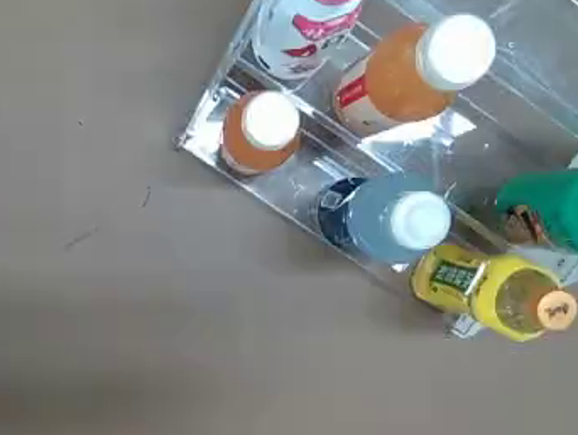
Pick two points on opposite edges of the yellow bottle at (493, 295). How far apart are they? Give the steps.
Real span ≈ 5.7 cm
Edges: (482, 323), (511, 256)
Span in pixels = √((511 - 482)² + (323 - 256)²) = 73 px
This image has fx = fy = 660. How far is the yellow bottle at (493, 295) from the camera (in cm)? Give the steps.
Distance from the camera = focal length · real span / span in pixels = 660 · 5.7 / 73 = 51.5 cm
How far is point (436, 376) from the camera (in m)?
0.684
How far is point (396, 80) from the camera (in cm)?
40.5
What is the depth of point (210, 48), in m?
0.641
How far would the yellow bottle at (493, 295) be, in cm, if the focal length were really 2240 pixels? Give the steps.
Distance from the camera = focal length · real span / span in pixels = 2240 · 5.7 / 73 = 174.9 cm
